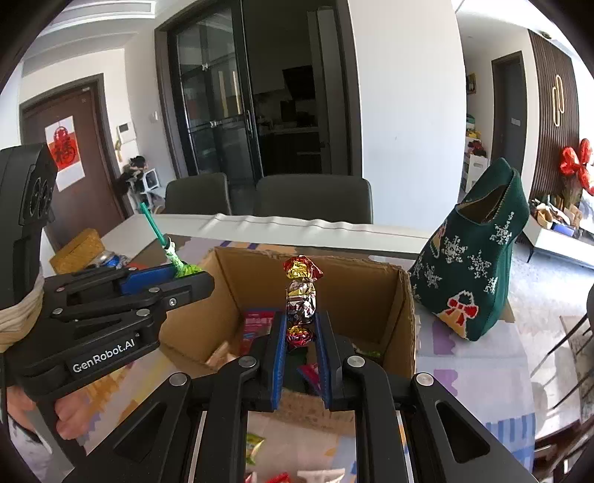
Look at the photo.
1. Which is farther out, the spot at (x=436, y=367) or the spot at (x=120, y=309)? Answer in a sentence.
Measured from the camera, the farther of the spot at (x=436, y=367) and the spot at (x=120, y=309) is the spot at (x=436, y=367).
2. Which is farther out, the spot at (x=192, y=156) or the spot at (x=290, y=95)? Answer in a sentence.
Measured from the camera, the farther of the spot at (x=192, y=156) and the spot at (x=290, y=95) is the spot at (x=290, y=95).
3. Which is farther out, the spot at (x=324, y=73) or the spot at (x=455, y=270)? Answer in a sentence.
Measured from the camera, the farther of the spot at (x=324, y=73) and the spot at (x=455, y=270) is the spot at (x=324, y=73).
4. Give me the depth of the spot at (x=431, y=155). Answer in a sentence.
The camera is separated from the spot at (x=431, y=155) by 102.8 cm.
